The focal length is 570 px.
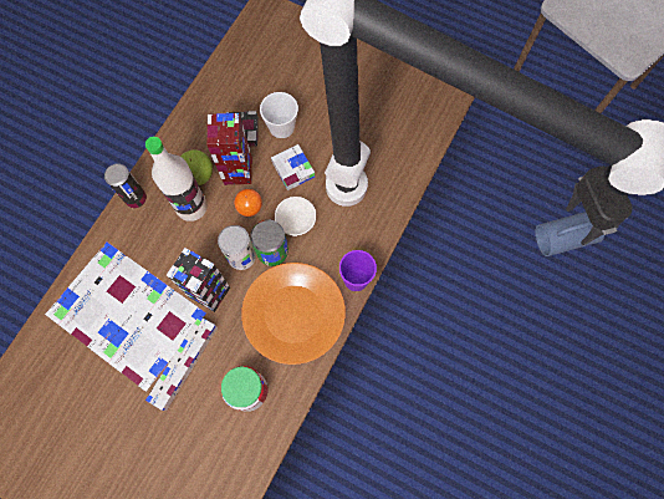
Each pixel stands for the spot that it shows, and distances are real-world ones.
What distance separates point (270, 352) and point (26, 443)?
546 mm

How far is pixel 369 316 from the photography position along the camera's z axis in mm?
2236

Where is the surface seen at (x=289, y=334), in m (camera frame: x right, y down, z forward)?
(-0.095, 0.187, 1.258)

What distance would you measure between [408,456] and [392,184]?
115.3cm

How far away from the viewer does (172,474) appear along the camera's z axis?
1.169m

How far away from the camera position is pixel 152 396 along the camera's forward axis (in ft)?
3.882

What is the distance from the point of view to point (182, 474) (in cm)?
116.9

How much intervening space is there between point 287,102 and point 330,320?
0.532 metres

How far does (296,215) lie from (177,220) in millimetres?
282

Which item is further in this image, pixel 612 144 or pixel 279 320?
pixel 279 320

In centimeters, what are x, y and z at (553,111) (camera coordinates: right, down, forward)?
(31.3, -19.5, 81.8)

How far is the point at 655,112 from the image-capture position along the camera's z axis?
8.262 feet

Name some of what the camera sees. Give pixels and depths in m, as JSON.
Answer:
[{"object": "box", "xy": [199, 279], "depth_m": 1.109}, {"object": "jar", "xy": [244, 388], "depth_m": 1.126}, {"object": "bottle", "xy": [177, 182], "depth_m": 1.166}]

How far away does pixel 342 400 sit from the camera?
7.005 feet

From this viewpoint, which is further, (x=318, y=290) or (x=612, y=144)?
(x=318, y=290)

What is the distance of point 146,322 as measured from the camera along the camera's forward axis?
1.270 metres

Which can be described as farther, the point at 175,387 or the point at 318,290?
the point at 318,290

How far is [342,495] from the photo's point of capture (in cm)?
202.9
